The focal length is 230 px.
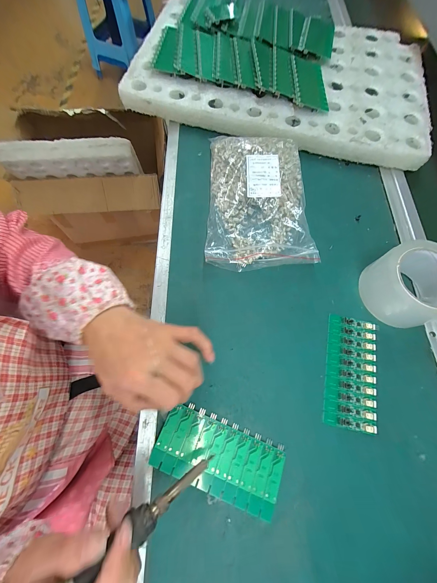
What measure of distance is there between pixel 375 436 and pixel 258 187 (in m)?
0.362

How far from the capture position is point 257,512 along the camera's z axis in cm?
23.0

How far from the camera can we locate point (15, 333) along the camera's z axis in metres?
0.214

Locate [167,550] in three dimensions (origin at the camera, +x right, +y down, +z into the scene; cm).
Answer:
(-5.0, 25.7, 22.5)

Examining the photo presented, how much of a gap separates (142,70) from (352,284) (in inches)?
21.26

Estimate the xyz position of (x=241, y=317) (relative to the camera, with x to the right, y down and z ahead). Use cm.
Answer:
(3.1, 3.6, 30.9)

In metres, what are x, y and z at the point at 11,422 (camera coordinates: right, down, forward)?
(-0.185, 0.117, 0.202)

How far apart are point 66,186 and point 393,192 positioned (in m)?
0.929

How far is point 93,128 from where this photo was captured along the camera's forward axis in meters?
0.865

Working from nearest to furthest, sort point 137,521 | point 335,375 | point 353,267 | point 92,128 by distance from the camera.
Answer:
point 137,521 < point 335,375 < point 353,267 < point 92,128

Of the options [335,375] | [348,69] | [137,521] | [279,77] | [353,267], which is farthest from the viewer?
[348,69]

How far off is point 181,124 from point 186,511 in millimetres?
574

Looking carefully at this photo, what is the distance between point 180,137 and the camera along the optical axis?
0.429 meters

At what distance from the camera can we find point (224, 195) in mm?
358

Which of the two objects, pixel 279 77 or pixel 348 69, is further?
pixel 348 69

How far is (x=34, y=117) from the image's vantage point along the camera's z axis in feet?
2.681

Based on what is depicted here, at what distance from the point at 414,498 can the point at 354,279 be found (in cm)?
26.7

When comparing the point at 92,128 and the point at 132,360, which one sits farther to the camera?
the point at 92,128

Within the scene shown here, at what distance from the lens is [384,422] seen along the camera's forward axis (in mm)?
278

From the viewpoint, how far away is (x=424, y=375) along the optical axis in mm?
300

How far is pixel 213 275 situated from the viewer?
32.6 cm

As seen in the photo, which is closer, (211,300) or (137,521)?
(137,521)

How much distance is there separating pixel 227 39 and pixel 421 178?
483 mm
